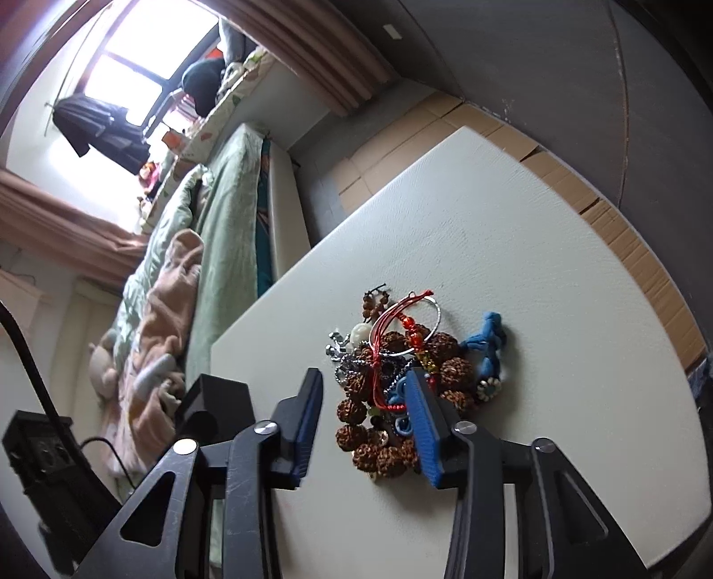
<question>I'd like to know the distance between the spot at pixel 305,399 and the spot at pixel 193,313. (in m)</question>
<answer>0.496 m</answer>
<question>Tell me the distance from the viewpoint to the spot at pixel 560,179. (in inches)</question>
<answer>20.4 in</answer>
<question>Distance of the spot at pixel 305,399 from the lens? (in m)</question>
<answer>0.095 m</answer>
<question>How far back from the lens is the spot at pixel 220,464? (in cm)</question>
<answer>6.5 cm</answer>
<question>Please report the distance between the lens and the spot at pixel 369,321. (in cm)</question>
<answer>20.0 cm</answer>
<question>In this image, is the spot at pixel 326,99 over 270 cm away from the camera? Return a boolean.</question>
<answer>False</answer>
